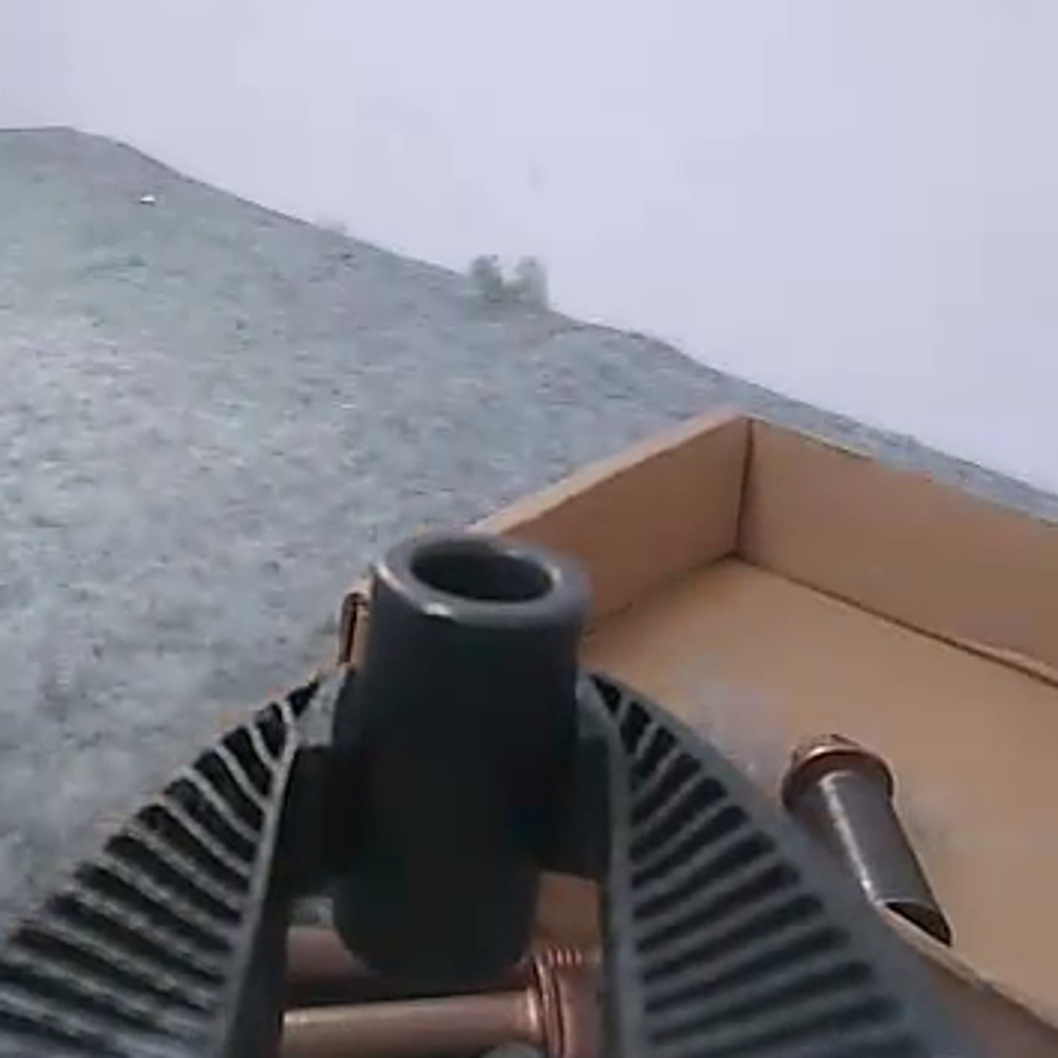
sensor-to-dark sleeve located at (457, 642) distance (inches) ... 4
